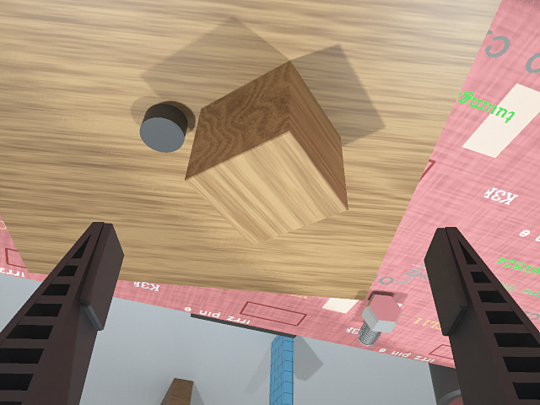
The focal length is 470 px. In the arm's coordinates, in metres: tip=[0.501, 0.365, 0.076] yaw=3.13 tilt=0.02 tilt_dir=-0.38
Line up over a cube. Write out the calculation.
Cube: pixel (268, 158)
Going straight down, the gripper lands at: (282, 21)
Error right in the picture ~ -0.004 m
Error up in the picture ~ -0.033 m
Picture right, in the arm's axes = (cos(yaw), sin(yaw)) = (cos(3.13), sin(3.13)) = (-1.000, 0.012)
Picture up, in the arm's axes = (-sin(yaw), cos(yaw)) = (-0.012, -1.000)
Move = error right * picture right + error up * picture up = -0.004 * (-1.000, 0.012) + (-0.033) * (-0.012, -1.000) = (0.004, 0.033) m
New position = tip + move = (0.501, 0.365) + (0.004, 0.033) = (0.505, 0.398) m
Distance to move = sqrt(0.004**2 + 0.033**2) = 0.033 m
Lined up before the move (within 0.02 m)? 0.033 >= 0.02, so no
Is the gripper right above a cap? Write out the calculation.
Cap: pixel (164, 128)
Going straight down, the gripper lands at: (282, 21)
Error right in the picture ~ -0.058 m
Error up in the picture ~ -0.051 m
Picture right, in the arm's axes = (cos(yaw), sin(yaw)) = (cos(3.13), sin(3.13)) = (-1.000, 0.012)
Picture up, in the arm's axes = (-sin(yaw), cos(yaw)) = (-0.012, -1.000)
Move = error right * picture right + error up * picture up = -0.058 * (-1.000, 0.012) + (-0.051) * (-0.012, -1.000) = (0.059, 0.050) m
New position = tip + move = (0.501, 0.365) + (0.059, 0.050) = (0.560, 0.415) m
Distance to move = sqrt(0.059**2 + 0.050**2) = 0.077 m
Lined up (within 0.02 m)? 0.077 >= 0.02, so no
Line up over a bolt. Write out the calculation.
Bolt: pixel (379, 318)
Going straight down, the gripper lands at: (282, 21)
Error right in the picture ~ 0.075 m
Error up in the picture ~ -0.214 m
Picture right, in the arm's axes = (cos(yaw), sin(yaw)) = (cos(3.13), sin(3.13)) = (-1.000, 0.012)
Picture up, in the arm's axes = (-sin(yaw), cos(yaw)) = (-0.012, -1.000)
Move = error right * picture right + error up * picture up = 0.075 * (-1.000, 0.012) + (-0.214) * (-0.012, -1.000) = (-0.072, 0.215) m
New position = tip + move = (0.501, 0.365) + (-0.072, 0.215) = (0.429, 0.580) m
Distance to move = sqrt((-0.072)**2 + 0.215**2) = 0.227 m
Lined up before the move (within 0.02 m)? 0.227 >= 0.02, so no
